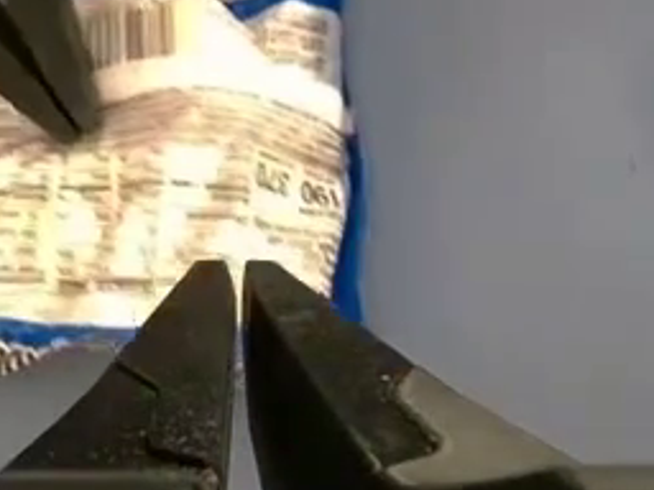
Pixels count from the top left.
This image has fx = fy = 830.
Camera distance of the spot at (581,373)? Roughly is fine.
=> It's about 195mm away.
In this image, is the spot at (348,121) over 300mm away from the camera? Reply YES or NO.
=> NO
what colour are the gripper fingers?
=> mostly black
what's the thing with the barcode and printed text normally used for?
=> holding a packaged product, likely food
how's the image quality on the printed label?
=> blurry and overexposed, with glare
